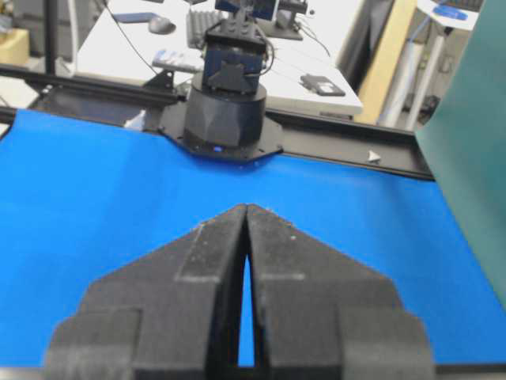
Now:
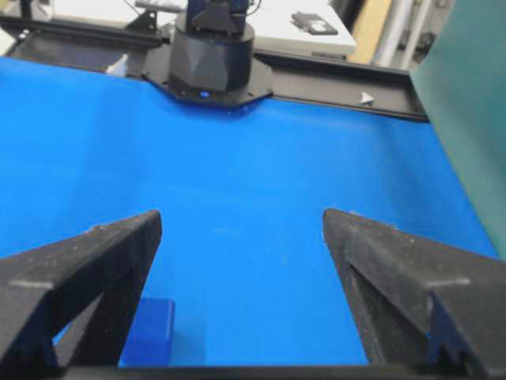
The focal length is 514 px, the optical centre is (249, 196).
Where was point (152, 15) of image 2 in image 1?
[169, 74]
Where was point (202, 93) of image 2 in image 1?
[215, 148]
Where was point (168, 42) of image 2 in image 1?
[183, 99]
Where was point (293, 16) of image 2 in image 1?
[302, 78]
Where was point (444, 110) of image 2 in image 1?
[449, 169]
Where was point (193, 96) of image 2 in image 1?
[206, 150]
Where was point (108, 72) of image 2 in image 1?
[126, 126]
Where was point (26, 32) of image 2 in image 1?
[49, 87]
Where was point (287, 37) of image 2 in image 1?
[296, 97]
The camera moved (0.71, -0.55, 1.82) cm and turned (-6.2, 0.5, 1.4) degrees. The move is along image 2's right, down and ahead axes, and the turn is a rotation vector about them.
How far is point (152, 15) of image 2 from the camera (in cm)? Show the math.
In image 1: (169, 74)
Lens distortion: small
Without the rotation = (169, 74) rotated by (6.2, -0.5, -1.4) degrees = (158, 15)
Disparity in x = 158 - 152 = 6 px, too small to triangulate
Estimated depth: about 92.5 cm
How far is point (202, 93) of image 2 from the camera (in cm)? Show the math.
In image 1: (215, 148)
Lens distortion: small
Without the rotation = (215, 148) rotated by (6.2, -0.5, -1.4) degrees = (208, 92)
Disparity in x = 208 - 202 = 6 px, too small to triangulate
Estimated depth: about 75.1 cm
